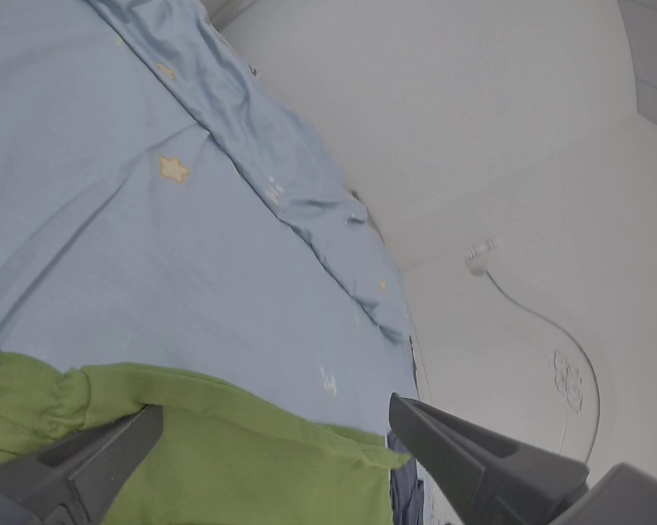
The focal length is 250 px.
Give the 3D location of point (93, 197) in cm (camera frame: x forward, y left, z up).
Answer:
(11.7, 15.2, 4.7)

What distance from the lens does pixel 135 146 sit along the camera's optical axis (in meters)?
0.166

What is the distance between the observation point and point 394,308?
2.233 feet

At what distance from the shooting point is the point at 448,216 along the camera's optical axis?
4.817 feet

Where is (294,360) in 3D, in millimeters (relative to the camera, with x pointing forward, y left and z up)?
(258, 35, -107)

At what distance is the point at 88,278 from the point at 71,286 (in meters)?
0.012

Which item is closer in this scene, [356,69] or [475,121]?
[356,69]

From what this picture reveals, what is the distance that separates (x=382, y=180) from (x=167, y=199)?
1.442 metres

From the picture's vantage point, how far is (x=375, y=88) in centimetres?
113.5

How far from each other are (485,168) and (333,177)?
4.449 feet

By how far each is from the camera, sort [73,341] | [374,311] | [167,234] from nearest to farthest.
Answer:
[73,341], [167,234], [374,311]

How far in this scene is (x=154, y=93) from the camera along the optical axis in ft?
0.704

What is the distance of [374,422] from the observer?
400mm

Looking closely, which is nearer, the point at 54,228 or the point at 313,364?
the point at 54,228

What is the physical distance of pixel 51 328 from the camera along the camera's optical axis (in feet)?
0.234

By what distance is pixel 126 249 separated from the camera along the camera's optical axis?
130 mm

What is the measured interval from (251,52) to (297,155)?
3.442ft

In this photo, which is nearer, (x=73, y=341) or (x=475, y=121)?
(x=73, y=341)

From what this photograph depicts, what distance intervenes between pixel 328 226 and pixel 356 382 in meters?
0.273

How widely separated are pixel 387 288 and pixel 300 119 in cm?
46.6

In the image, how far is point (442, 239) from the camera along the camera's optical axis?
1370mm

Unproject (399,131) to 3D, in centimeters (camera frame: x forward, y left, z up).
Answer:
(128.9, -40.7, 70.9)

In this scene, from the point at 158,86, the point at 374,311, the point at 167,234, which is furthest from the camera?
the point at 374,311
